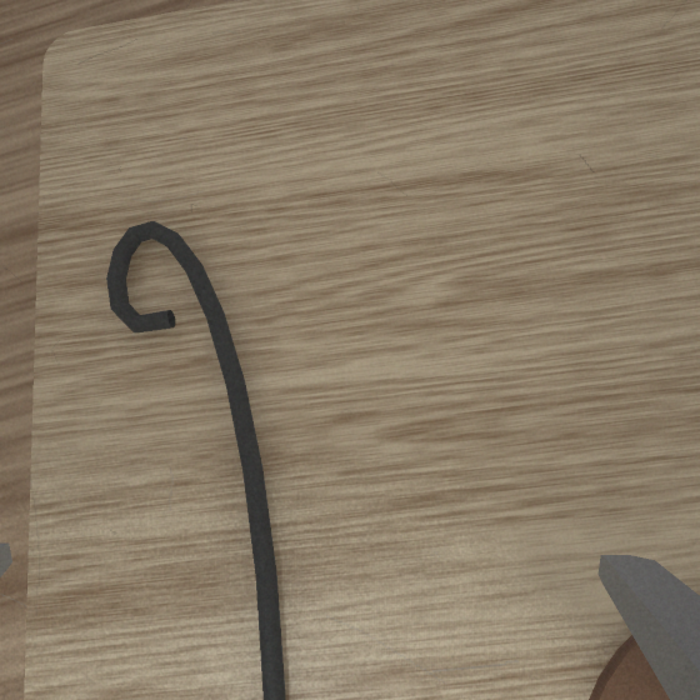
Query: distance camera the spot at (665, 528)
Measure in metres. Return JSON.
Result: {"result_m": 0.116}
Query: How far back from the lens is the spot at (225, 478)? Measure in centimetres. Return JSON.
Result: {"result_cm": 12.8}
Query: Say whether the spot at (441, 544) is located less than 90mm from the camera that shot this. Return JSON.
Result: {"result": false}
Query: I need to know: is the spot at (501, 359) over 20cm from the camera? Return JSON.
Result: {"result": false}
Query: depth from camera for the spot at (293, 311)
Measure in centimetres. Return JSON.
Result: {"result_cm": 13.6}
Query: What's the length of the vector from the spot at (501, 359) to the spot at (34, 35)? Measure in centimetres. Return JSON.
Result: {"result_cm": 18.4}
